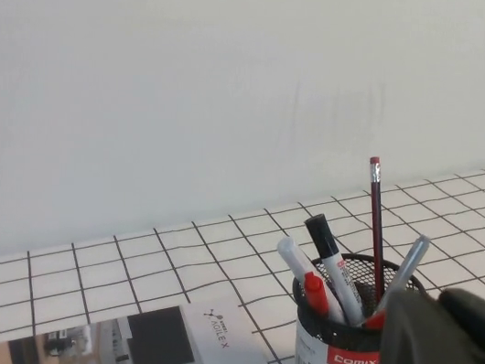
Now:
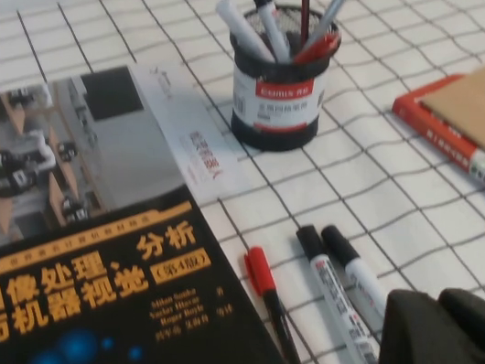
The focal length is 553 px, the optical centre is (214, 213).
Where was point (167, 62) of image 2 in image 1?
[223, 304]
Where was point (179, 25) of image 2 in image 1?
[238, 262]
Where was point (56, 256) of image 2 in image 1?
out of view
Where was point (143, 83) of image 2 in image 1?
[195, 328]
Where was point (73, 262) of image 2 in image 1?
out of view
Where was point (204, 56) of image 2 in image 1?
[265, 298]
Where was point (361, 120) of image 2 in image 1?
out of view
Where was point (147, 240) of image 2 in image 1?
out of view
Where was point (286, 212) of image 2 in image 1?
out of view
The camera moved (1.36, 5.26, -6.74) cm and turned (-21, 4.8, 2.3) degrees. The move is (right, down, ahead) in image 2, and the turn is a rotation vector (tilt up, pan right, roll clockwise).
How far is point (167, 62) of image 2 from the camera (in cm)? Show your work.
Match in image 1: (223, 304)
Lens distortion: small
Without the rotation = (223, 304) rotated by (21, -4.8, -2.3) degrees = (176, 99)
Shift in y = 99 - 62 = 37 px
Pixels from centre = 99 - 213 = -114 px
Depth = (focal length · move down - pixels from centre · move ahead) / shift = (553 · 5.26 - (-114) · (-6.74)) / 37 = (2908.78 - 768.36) / 37 = 2140.42 / 37 = 57.8 cm
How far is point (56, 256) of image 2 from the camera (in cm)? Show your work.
Match in image 1: out of view, so can't triangulate
Depth by eye ≈ 39.1 cm
